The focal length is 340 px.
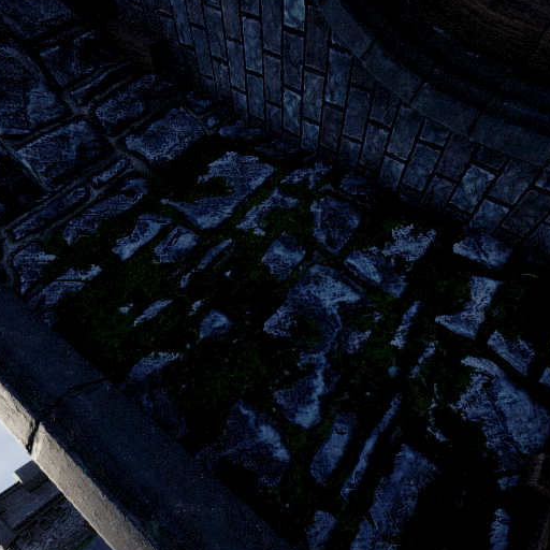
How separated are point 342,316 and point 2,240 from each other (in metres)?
2.36

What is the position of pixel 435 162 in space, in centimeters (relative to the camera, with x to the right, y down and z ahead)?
(108, -75, 235)

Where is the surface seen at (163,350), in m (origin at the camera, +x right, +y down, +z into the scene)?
(-0.65, 0.45, 2.01)

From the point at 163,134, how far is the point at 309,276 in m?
1.86

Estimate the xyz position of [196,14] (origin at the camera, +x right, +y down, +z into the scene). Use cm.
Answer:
(-60, -199, 279)

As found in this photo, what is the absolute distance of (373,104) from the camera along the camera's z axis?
236cm

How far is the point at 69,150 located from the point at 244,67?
1.53 metres

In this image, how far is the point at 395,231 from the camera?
249 cm

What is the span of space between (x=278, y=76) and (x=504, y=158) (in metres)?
1.67

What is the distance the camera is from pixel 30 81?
9.51 feet

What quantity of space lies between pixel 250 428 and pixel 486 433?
122 cm

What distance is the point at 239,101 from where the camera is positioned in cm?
312

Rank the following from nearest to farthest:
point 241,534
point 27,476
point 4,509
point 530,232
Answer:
point 241,534 < point 530,232 < point 4,509 < point 27,476

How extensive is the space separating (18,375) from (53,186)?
1608 mm

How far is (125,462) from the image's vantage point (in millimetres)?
1471

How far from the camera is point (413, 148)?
2386mm

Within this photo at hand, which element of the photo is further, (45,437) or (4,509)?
(4,509)

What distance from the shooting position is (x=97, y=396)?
5.61 ft

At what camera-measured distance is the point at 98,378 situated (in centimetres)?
182

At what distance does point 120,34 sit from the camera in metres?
3.09

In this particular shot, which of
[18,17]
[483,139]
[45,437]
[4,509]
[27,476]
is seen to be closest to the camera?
[45,437]

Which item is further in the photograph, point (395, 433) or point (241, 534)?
point (395, 433)

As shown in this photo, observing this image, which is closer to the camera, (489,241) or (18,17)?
(489,241)
